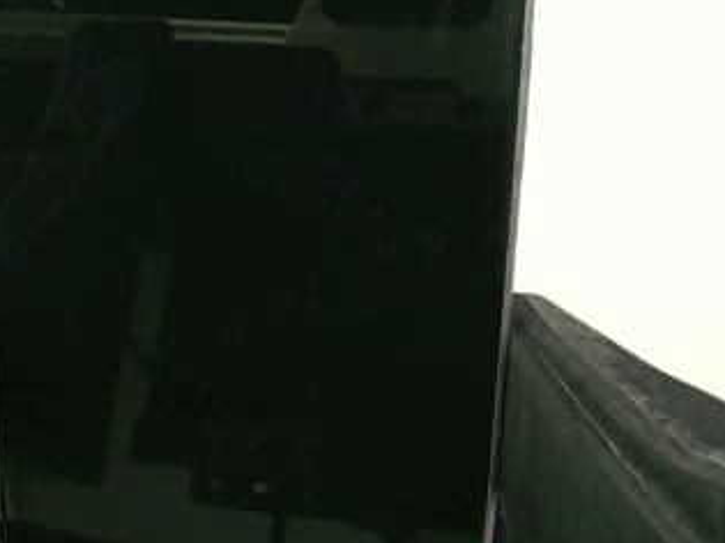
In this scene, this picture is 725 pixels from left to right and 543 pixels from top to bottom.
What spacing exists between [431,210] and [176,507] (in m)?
0.054

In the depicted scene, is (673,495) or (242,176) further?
(242,176)

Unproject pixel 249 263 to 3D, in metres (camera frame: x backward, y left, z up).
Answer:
(-0.126, 0.015, 0.001)

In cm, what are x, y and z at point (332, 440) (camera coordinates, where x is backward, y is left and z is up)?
(-13.4, 0.4, -2.2)

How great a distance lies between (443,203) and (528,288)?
40.2 centimetres

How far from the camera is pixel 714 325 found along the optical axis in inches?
18.49

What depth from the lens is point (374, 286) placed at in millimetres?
128

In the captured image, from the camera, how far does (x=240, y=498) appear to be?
137 millimetres

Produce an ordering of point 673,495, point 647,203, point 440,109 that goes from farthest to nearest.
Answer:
point 647,203 → point 440,109 → point 673,495

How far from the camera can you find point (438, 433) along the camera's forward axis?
0.134 m

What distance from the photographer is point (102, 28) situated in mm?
116

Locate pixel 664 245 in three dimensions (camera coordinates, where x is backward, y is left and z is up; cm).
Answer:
(-49.6, -14.4, 1.4)

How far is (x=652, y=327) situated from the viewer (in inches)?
18.96

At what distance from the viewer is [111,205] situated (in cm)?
12.3

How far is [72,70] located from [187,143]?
1.7 cm

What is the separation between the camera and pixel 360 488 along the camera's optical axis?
0.449 ft

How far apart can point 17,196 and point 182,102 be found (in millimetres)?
25

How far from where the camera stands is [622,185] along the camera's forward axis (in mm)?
519

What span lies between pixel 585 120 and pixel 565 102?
18mm

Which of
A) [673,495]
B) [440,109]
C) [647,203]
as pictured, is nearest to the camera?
[673,495]

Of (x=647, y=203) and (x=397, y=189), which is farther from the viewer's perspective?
(x=647, y=203)

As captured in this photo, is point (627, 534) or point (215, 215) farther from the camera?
point (215, 215)
